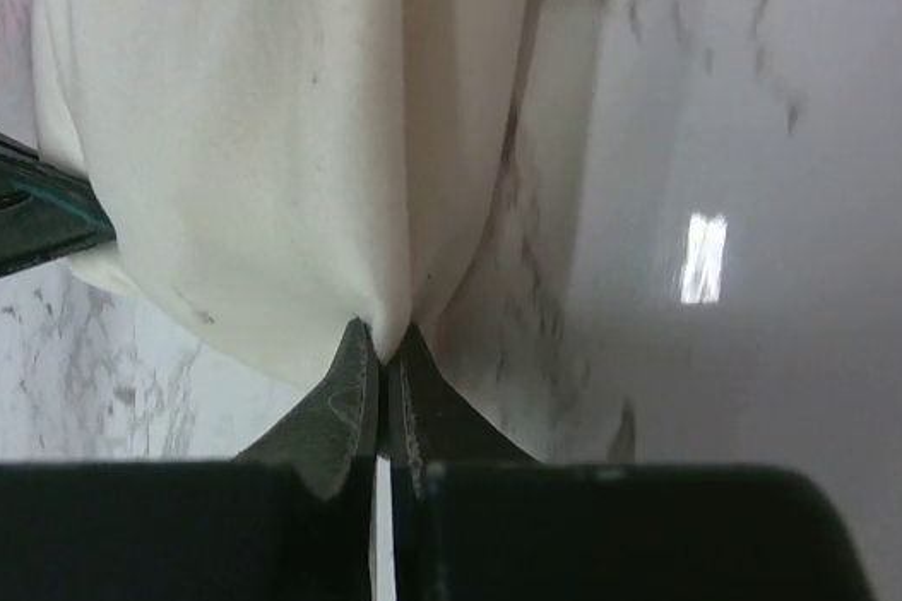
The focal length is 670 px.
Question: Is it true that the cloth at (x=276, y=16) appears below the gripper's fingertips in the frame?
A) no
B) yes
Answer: A) no

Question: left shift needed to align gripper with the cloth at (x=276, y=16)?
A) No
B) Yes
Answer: B) Yes

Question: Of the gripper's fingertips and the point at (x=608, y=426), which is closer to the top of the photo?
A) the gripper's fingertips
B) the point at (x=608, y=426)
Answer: A) the gripper's fingertips

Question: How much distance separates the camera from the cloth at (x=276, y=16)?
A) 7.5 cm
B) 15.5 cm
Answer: B) 15.5 cm

